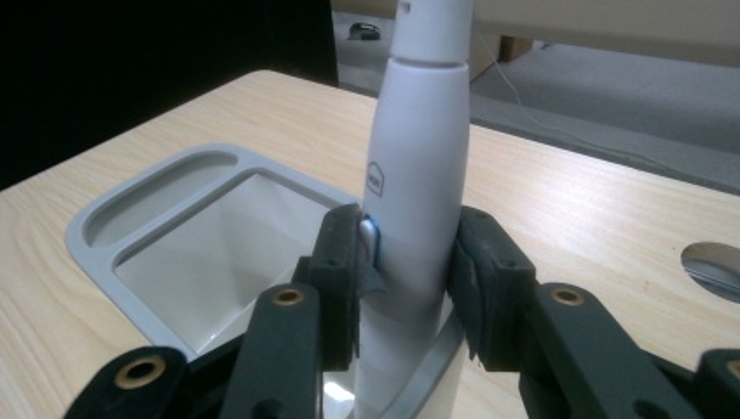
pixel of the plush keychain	not in this picture
nearer to lens (point x=683, y=339 / point x=407, y=220)	point x=407, y=220
white electric toothbrush visible	yes
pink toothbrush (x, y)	pink toothbrush not visible
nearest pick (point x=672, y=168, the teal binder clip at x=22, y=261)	not in the image
grey plastic holder position in the image	x=105, y=229
